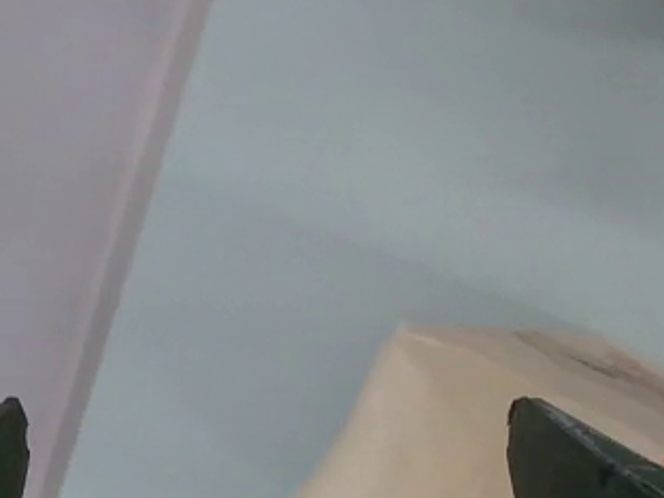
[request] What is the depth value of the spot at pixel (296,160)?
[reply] 566 mm
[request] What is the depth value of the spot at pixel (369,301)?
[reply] 525 mm
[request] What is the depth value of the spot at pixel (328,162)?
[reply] 553 mm
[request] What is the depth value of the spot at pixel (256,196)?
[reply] 577 mm
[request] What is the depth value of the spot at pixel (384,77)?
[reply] 543 mm
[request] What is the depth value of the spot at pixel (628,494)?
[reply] 99 mm
